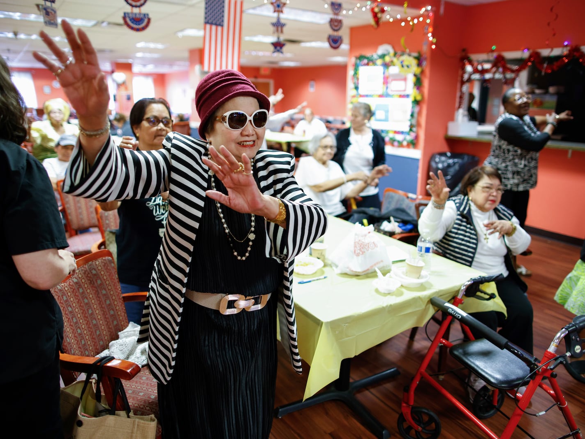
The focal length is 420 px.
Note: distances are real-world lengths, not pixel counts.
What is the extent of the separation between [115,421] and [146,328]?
0.29 meters

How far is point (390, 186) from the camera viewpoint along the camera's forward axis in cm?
694

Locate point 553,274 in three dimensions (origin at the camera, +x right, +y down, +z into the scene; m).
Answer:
(2.71, 0.57, 4.30)

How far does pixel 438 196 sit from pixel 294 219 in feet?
5.00

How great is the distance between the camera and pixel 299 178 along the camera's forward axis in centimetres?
361

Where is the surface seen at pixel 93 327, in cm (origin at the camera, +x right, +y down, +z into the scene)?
(-85, 46, 182)

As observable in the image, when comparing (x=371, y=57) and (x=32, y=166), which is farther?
(x=371, y=57)

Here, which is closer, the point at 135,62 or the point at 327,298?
the point at 327,298

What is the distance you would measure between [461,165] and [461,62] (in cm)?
160

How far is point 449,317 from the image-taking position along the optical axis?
2.02 metres

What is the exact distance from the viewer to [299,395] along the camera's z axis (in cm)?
248

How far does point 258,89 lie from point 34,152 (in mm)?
4497

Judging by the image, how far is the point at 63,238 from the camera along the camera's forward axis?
110 centimetres

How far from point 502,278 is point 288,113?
374 centimetres

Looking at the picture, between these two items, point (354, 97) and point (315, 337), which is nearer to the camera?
point (315, 337)

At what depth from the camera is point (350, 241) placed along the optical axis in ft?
7.21

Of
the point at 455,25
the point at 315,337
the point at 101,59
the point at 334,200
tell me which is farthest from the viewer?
the point at 101,59

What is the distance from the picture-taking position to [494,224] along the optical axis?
96.4 inches

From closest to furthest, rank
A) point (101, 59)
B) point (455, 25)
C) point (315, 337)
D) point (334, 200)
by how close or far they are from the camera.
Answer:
1. point (315, 337)
2. point (334, 200)
3. point (455, 25)
4. point (101, 59)

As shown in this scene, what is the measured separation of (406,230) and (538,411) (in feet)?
4.59

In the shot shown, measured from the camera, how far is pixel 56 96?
2084 cm

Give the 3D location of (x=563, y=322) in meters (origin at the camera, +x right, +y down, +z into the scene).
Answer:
(2.19, 0.83, 3.35)

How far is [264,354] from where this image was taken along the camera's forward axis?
1.36m
